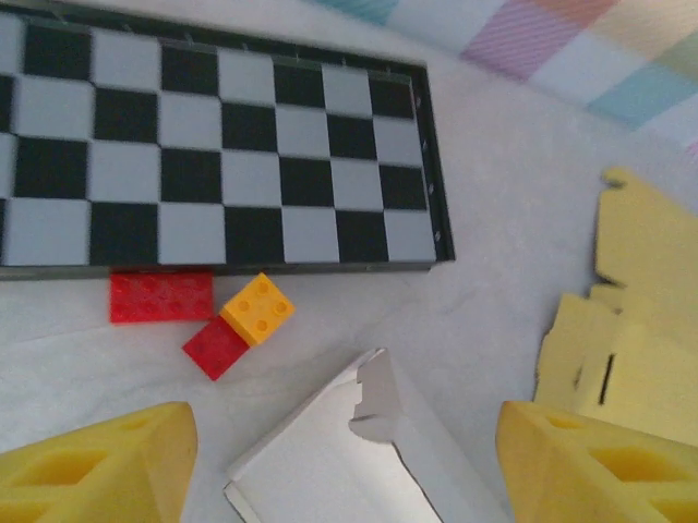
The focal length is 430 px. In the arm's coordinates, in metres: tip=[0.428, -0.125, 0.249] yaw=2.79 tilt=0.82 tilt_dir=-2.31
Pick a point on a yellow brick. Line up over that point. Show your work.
Yellow brick: pixel (256, 308)
Spot straight below the gripper: (220, 401)
Error right in the image ~ 0.011 m
Error up in the image ~ 0.055 m
Image right, in the arm's axes = (cos(yaw), sin(yaw)) = (cos(2.79), sin(2.79)) = (-0.939, 0.344)
Image up, in the arm's axes = (-sin(yaw), cos(yaw)) = (-0.344, -0.939)
Move = error right * image right + error up * image up = 0.011 * (-0.939, 0.344) + 0.055 * (-0.344, -0.939) = (-0.029, -0.048) m
New position = tip + move = (0.428, -0.125) + (-0.029, -0.048) = (0.399, -0.173) m
Distance to move = sqrt((-0.029)**2 + (-0.048)**2) = 0.056 m
Lined up already (within 0.02 m)? 0.056 >= 0.02, so no
